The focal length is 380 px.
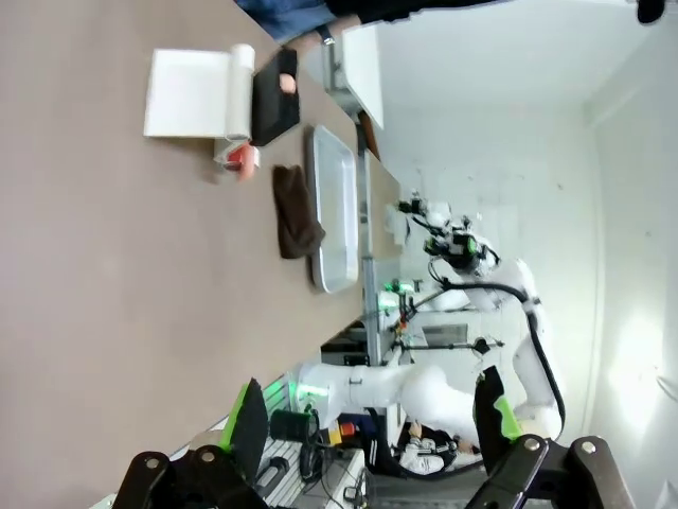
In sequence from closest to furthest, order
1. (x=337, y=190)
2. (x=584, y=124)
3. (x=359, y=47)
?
1. (x=337, y=190)
2. (x=359, y=47)
3. (x=584, y=124)

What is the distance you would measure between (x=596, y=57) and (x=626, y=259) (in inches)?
66.70

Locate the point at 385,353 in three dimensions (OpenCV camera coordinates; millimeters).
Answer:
(277, 563, 2260)

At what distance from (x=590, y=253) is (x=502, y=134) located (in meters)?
1.546

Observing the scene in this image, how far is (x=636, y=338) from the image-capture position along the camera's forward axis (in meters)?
2.381

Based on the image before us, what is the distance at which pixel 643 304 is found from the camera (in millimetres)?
2293

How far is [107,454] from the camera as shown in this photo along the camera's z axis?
0.270m

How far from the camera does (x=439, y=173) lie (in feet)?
12.775

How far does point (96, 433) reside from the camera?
0.866ft

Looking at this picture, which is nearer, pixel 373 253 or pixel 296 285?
pixel 296 285

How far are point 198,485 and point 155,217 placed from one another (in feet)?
1.081

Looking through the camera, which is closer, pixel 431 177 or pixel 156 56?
pixel 156 56

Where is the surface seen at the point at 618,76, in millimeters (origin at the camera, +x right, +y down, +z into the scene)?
(2354, -1543, 2364)

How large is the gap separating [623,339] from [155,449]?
3.551 m

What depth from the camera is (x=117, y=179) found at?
1.019 ft

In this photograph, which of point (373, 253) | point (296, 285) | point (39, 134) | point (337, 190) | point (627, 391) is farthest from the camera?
point (627, 391)

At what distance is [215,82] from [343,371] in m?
0.818

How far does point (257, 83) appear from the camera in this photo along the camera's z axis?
14.52 inches

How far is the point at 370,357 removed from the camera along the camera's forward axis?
2.143 metres

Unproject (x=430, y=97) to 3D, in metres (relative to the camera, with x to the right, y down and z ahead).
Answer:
(0.936, -1.663, 3.618)

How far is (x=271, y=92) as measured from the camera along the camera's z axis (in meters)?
0.340

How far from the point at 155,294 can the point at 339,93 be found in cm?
125.2

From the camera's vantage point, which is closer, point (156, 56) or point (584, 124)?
point (156, 56)
